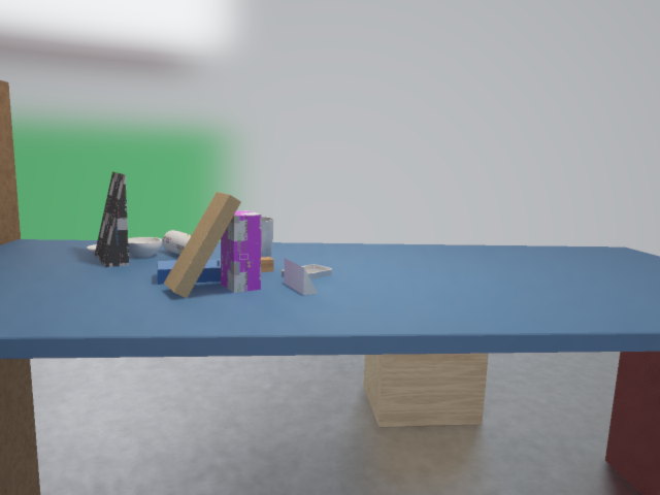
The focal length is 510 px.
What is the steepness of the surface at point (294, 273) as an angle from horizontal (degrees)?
90
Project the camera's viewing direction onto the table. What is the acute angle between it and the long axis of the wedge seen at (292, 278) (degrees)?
28
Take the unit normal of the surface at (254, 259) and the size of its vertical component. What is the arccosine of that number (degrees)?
90
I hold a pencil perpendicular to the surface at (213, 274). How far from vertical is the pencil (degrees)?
90
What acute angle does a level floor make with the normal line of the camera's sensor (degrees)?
10
